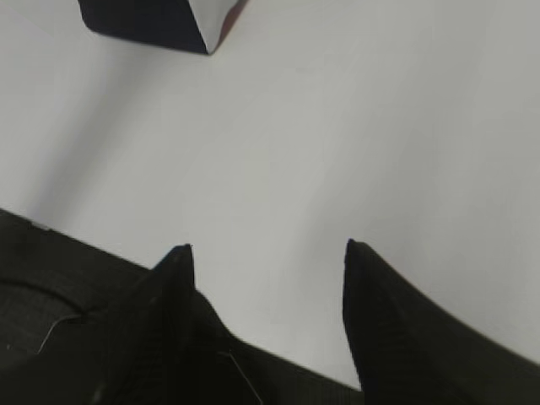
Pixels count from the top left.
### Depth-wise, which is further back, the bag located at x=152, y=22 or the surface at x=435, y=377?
The bag located at x=152, y=22.

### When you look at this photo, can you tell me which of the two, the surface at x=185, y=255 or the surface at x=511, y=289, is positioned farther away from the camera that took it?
The surface at x=511, y=289.

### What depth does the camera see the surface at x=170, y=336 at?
Approx. 0.096 m.

